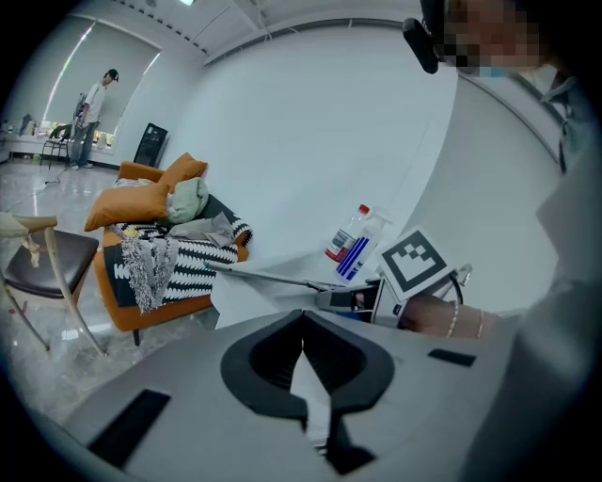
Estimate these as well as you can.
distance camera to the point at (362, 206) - 41.1 centimetres
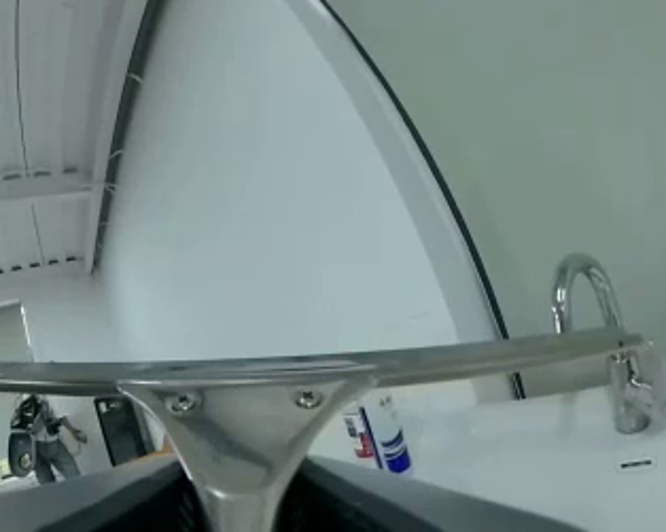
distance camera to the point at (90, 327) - 316.0 centimetres
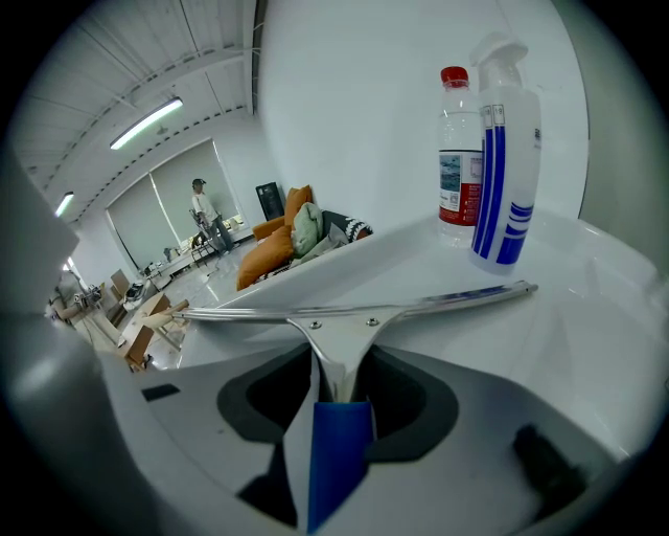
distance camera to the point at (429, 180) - 34.2 centimetres
